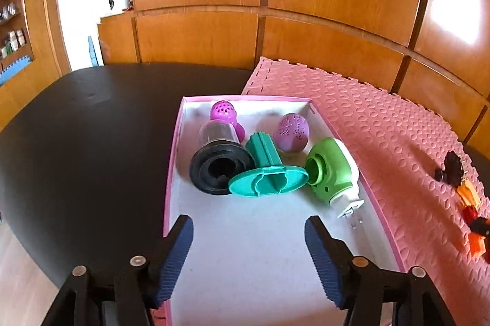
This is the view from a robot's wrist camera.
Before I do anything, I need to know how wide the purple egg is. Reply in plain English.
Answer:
The purple egg: about 3.9 cm.
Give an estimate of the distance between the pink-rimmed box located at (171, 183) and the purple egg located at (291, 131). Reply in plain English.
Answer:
They're about 14.3 cm apart.
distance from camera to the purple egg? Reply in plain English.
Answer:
Somewhere near 24.1 cm.
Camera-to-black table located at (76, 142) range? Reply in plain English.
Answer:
The black table sits about 29.9 cm away.
